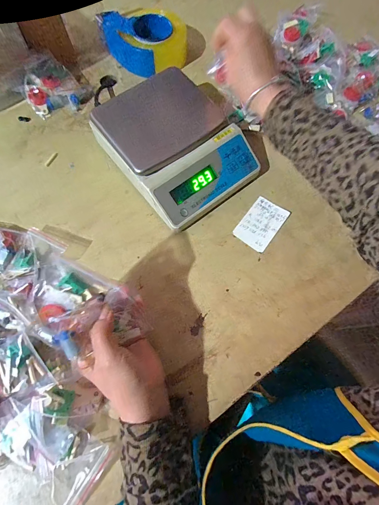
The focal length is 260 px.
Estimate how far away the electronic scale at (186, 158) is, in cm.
43.7
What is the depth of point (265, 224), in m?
0.435
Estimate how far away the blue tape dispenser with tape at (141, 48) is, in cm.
54.0
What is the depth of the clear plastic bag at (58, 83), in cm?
50.7
